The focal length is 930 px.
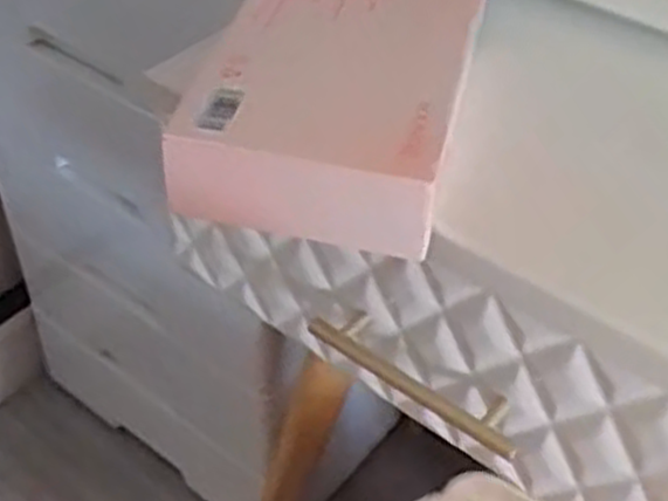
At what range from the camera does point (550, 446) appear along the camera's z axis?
51.0 centimetres

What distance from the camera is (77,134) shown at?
933 mm

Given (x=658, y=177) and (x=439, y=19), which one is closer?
(x=439, y=19)

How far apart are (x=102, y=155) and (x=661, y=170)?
57.9 cm

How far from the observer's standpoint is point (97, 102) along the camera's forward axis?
2.880 ft

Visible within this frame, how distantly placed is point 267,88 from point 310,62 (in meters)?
0.033

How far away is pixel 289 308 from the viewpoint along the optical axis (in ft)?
1.987

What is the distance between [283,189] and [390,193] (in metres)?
0.051

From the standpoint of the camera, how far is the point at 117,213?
104.6 centimetres

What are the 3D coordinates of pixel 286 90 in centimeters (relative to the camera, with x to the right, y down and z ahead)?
(-2.5, -8.4, 48.4)

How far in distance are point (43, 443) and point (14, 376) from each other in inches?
3.79

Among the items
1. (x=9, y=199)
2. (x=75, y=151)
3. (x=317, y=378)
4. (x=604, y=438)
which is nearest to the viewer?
(x=604, y=438)

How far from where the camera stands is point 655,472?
470 millimetres

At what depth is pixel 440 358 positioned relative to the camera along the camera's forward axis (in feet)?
1.742

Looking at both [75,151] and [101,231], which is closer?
[75,151]

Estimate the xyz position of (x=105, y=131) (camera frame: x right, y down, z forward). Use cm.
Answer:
(-22.7, -11.8, 91.8)

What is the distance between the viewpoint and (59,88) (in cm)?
88.1

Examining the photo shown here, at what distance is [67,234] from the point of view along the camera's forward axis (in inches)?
43.21

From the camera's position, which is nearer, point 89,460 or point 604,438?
point 604,438

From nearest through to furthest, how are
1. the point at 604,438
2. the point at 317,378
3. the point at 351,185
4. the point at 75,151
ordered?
the point at 351,185 → the point at 604,438 → the point at 317,378 → the point at 75,151

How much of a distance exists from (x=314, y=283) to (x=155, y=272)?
55.9cm

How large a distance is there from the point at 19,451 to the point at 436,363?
865 mm

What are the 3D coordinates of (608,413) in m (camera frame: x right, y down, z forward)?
(0.137, 0.081, 0.468)
